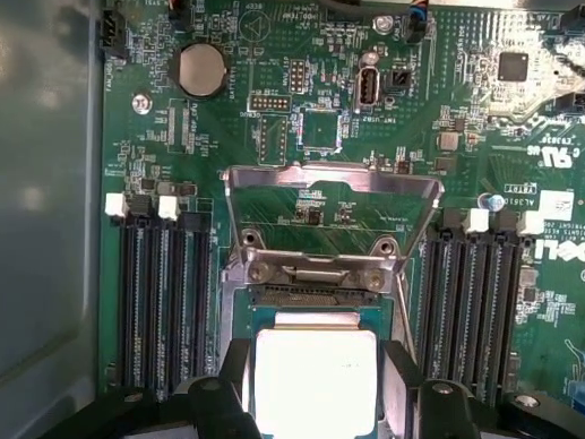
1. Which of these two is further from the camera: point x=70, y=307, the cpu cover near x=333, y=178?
Point x=70, y=307
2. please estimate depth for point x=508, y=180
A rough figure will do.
Approximately 18 centimetres
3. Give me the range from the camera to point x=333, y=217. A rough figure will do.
Approximately 18 centimetres
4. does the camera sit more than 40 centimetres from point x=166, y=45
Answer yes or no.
No
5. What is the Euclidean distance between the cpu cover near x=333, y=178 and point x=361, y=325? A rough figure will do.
Approximately 5 centimetres
